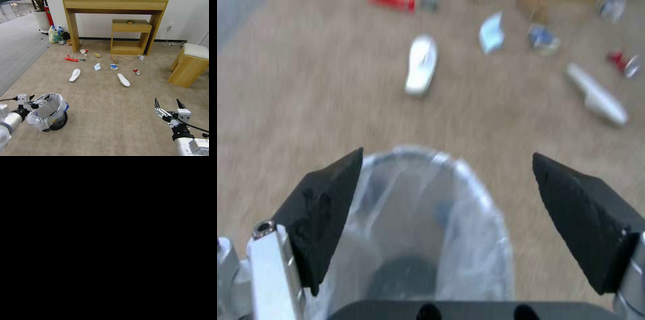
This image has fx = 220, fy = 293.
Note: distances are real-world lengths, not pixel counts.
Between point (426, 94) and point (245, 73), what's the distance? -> 24.7 inches
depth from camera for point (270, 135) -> 25.0 inches
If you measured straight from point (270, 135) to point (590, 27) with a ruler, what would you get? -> 53.5 inches
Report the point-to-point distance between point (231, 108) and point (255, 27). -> 13.6 inches
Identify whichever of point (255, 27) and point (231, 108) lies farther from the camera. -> point (255, 27)
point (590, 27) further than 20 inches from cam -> yes
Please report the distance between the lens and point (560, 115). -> 29.5 inches
